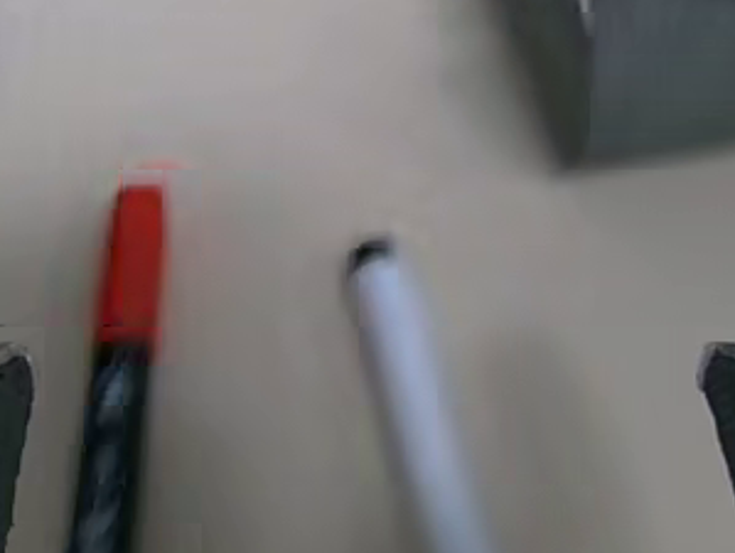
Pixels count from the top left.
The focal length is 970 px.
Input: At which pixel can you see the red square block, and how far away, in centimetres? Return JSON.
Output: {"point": null, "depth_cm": null}
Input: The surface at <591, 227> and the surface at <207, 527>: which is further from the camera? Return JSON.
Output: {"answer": "surface at <591, 227>"}
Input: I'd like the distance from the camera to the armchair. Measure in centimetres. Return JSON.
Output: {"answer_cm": null}
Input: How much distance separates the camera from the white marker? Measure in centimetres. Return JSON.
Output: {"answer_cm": 14.1}
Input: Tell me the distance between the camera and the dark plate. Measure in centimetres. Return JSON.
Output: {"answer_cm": null}
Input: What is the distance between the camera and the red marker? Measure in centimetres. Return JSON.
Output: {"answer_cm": 14.7}
